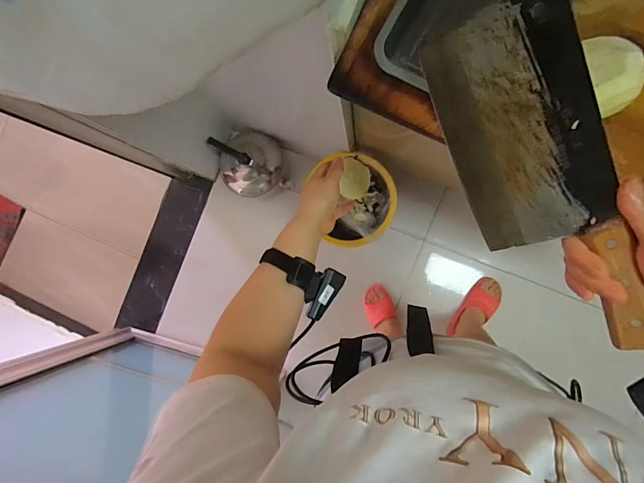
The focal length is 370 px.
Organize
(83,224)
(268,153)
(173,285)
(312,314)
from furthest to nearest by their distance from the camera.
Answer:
(83,224)
(173,285)
(268,153)
(312,314)

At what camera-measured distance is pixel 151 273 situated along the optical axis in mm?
1527

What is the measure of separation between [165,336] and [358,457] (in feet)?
4.78

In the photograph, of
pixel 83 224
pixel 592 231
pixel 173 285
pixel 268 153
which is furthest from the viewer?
pixel 83 224

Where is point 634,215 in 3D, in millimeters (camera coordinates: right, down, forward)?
(221, -19, 272)

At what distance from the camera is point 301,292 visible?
447 mm

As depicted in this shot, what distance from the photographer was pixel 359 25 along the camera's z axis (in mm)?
532

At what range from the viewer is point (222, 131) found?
55.50 inches

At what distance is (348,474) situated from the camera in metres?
0.23

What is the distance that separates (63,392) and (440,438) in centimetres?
138.1

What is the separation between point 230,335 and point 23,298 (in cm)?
166.3

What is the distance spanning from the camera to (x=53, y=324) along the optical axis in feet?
4.99

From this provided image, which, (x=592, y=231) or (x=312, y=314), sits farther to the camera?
(x=312, y=314)

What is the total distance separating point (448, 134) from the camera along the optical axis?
0.32 meters

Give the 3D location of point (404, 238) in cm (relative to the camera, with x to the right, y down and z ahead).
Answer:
(29.2, -1.2, 134.4)

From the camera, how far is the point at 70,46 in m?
0.22

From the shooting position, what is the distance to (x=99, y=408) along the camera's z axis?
4.214 ft

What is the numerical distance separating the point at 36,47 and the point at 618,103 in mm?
532

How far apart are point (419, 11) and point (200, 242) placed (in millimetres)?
1230

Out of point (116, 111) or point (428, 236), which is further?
point (428, 236)

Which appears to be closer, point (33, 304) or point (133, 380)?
point (133, 380)

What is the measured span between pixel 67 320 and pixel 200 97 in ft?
3.61

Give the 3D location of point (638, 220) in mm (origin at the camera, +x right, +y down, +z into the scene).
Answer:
(224, -15, 272)
